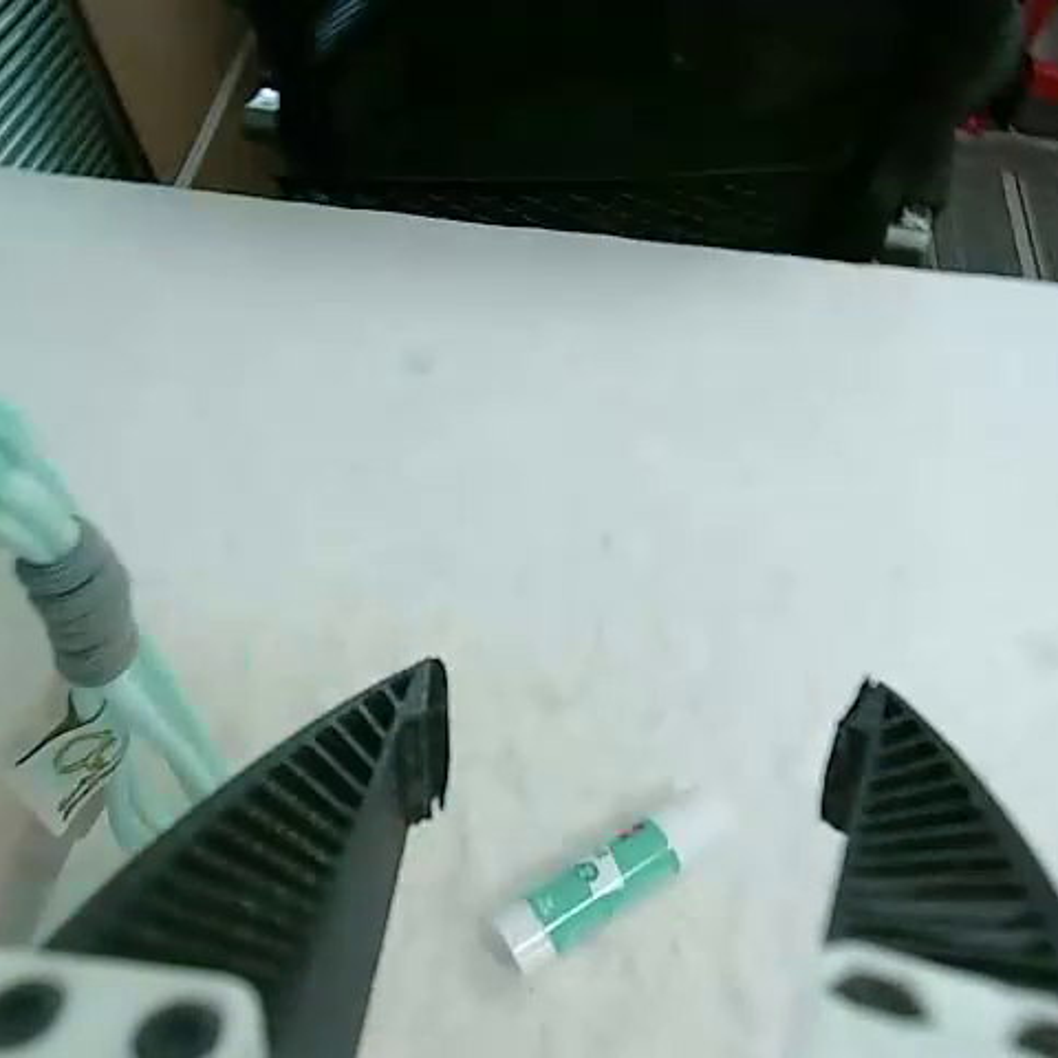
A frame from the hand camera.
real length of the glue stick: 8cm
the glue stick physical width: 2cm
